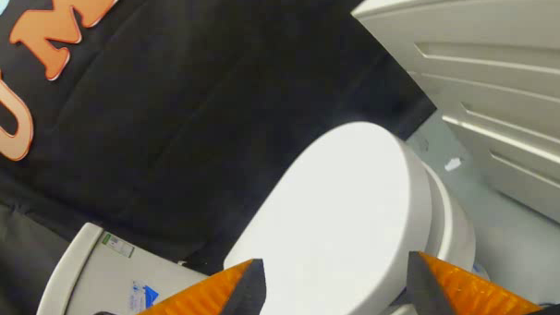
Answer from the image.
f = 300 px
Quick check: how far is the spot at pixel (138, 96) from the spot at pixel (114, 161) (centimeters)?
30.5 cm
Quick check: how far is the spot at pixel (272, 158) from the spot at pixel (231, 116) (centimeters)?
23.7 cm
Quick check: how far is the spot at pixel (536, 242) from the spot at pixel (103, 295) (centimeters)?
76.6 cm
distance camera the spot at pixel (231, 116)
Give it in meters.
0.999 m
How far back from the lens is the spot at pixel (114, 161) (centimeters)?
101.7 cm
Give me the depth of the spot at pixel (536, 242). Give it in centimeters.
38.4 cm
